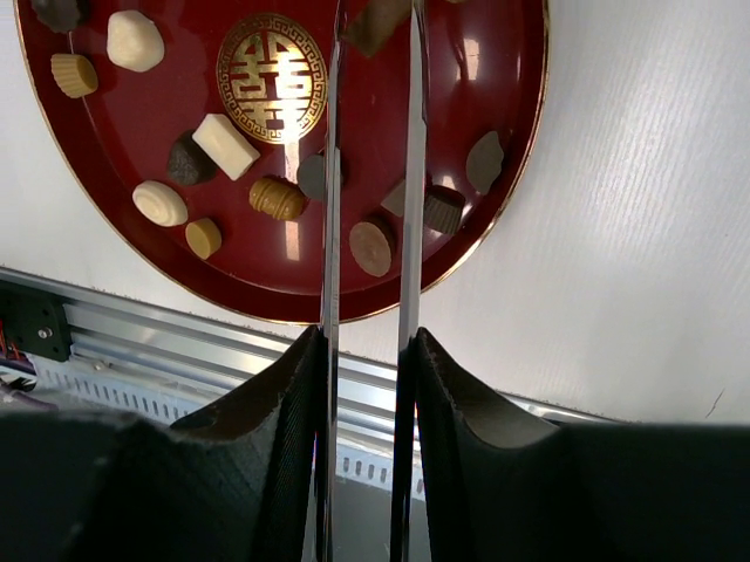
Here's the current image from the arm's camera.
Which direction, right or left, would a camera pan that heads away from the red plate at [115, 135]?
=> Right
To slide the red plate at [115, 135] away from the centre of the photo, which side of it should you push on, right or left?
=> Right
